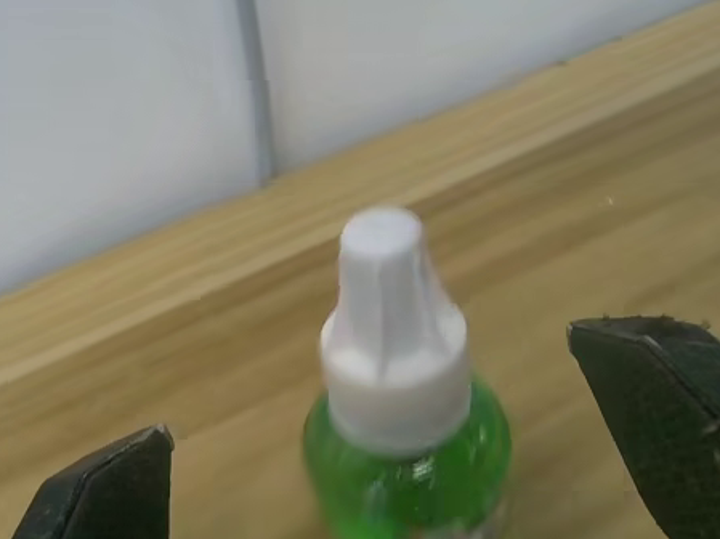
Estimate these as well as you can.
- width of the white cap in scene: 23 millimeters
